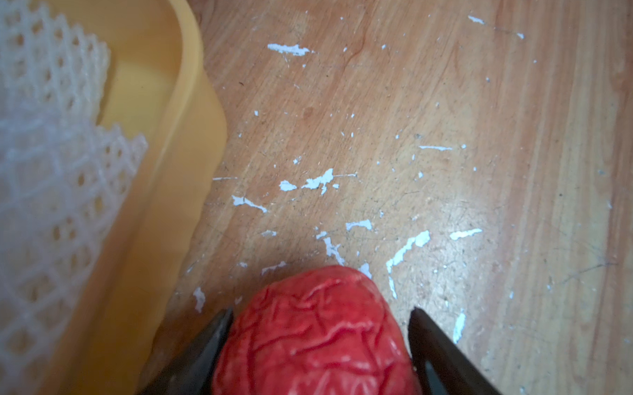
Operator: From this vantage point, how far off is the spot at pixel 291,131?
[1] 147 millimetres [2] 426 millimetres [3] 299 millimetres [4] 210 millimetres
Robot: [1]
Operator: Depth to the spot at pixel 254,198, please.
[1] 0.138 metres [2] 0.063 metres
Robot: [1]
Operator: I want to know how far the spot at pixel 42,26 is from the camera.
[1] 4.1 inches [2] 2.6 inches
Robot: [1]
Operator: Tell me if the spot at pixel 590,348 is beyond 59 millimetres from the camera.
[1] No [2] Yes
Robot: [2]
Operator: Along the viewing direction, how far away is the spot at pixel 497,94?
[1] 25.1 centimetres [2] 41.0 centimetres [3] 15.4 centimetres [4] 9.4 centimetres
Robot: [3]
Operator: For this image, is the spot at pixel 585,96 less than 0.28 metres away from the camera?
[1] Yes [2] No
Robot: [1]
